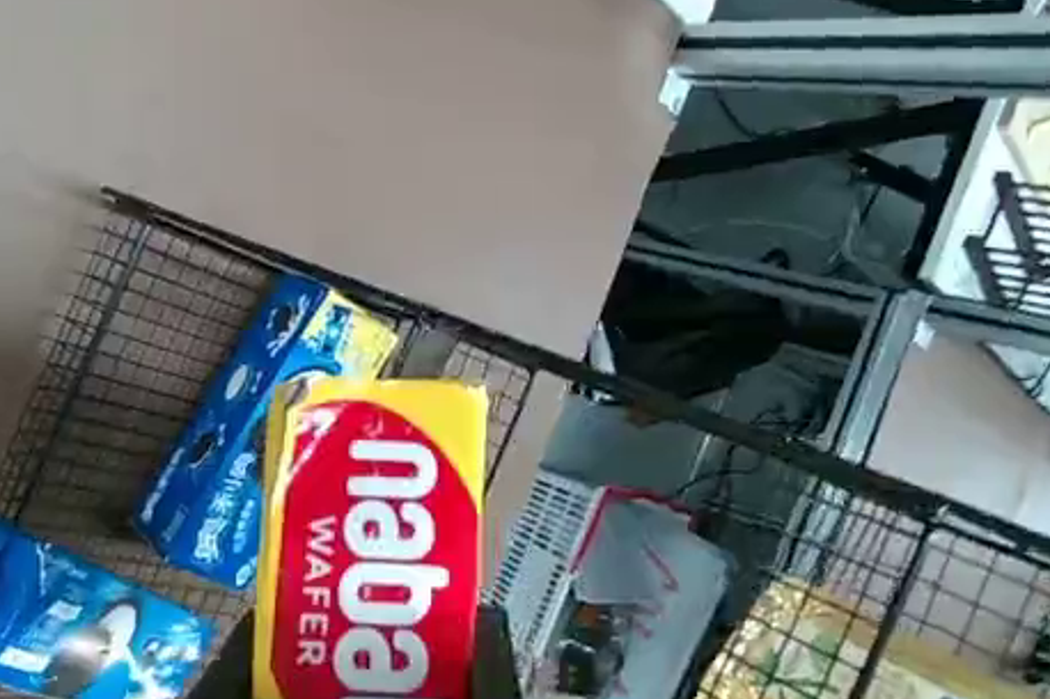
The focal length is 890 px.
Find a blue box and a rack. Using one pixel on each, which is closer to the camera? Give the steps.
Blue box: at (12, 610), depth ≈ 36.5 cm
Rack: at (170, 285), depth ≈ 50.2 cm
Depths: 36.5 < 50.2
Closer: blue box
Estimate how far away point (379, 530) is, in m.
0.128
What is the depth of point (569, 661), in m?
1.683
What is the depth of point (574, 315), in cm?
72.9
